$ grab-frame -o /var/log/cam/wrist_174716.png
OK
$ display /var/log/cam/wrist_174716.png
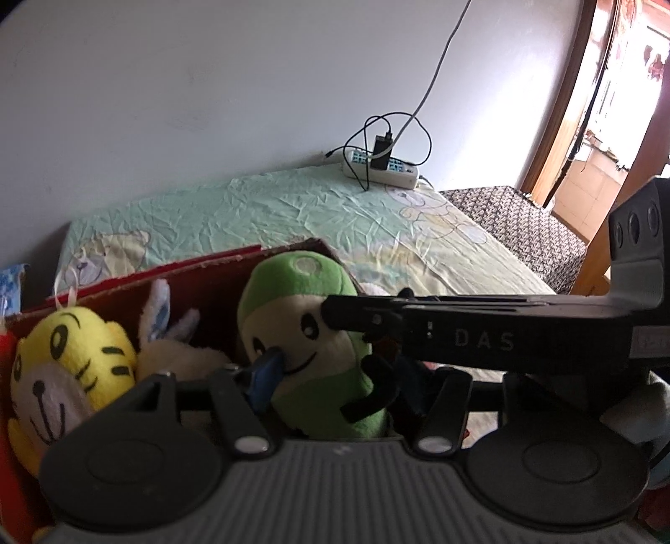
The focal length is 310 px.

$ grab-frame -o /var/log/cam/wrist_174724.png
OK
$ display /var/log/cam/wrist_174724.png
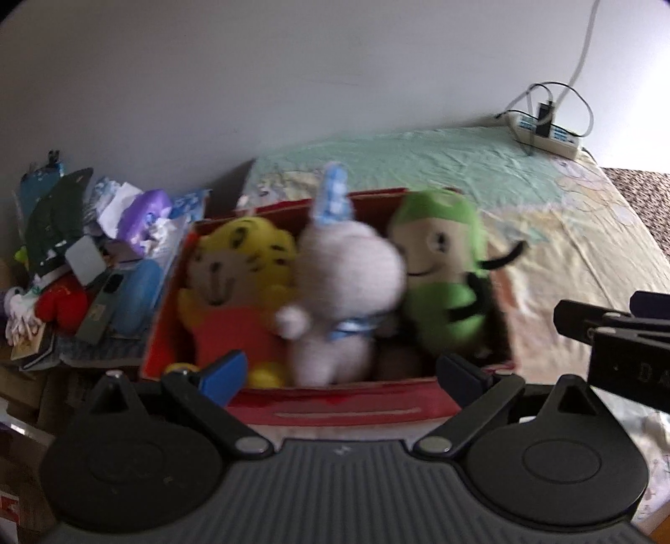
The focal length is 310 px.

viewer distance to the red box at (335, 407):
8.3 inches
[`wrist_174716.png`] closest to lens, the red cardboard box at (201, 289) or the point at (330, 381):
the point at (330, 381)
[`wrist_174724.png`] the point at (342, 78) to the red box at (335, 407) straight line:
22.9 inches
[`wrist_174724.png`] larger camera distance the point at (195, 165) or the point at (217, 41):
the point at (195, 165)
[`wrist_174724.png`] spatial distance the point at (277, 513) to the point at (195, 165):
30.8 inches
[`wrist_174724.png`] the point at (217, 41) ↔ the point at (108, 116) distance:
13.4 inches
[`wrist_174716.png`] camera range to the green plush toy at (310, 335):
5.9 inches
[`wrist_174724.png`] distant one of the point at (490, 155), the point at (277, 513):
the point at (490, 155)
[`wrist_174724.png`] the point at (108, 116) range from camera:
20.1 inches
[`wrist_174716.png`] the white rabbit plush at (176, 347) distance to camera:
6.4 inches
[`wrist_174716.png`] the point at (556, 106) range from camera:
39.4 inches
